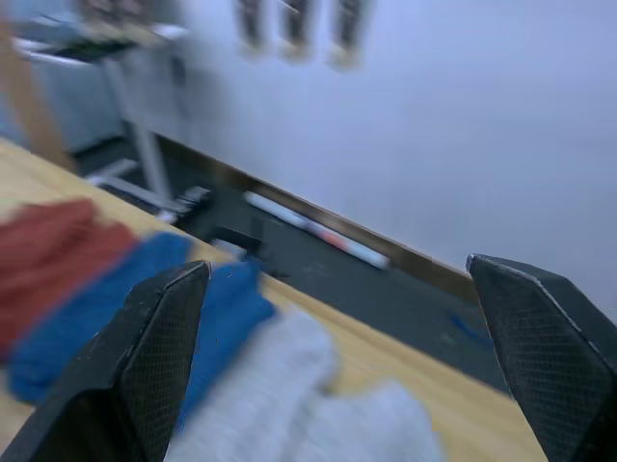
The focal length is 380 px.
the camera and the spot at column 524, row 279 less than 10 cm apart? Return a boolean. true
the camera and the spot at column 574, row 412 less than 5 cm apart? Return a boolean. false
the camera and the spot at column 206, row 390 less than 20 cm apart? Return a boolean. false
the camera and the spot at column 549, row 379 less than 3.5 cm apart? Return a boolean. false
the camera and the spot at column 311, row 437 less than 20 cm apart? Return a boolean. false
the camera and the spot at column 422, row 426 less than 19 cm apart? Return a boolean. false
